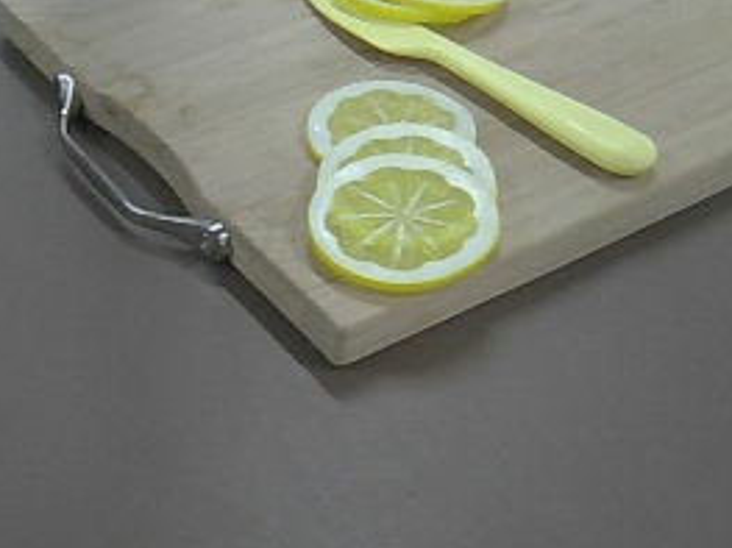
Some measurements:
the depth at the spot at pixel x=599, y=257?
(1) 202.5cm (2) 43.5cm (3) 93.9cm
(2)
What's the straight distance from the spot at pixel x=43, y=499 over to the spot at pixel x=558, y=121?
(1) 21.6cm (2) 35.9cm (3) 13.0cm
(1)
Depth of the spot at pixel x=327, y=6 from the viewer?
(1) 51.0cm (2) 30.2cm
(1)
quick q: the spot at pixel x=229, y=463 farther from cam than the spot at pixel x=558, y=121?
(1) Yes (2) No
(2)
How far into the scene is the spot at pixel x=43, y=499, counting from the camera?
(1) 20.7cm (2) 57.1cm (3) 34.4cm
(3)
Depth of the spot at pixel x=691, y=79 from the viewer?
(1) 7.1cm (2) 48.9cm (3) 13.4cm (4) 25.6cm
(2)
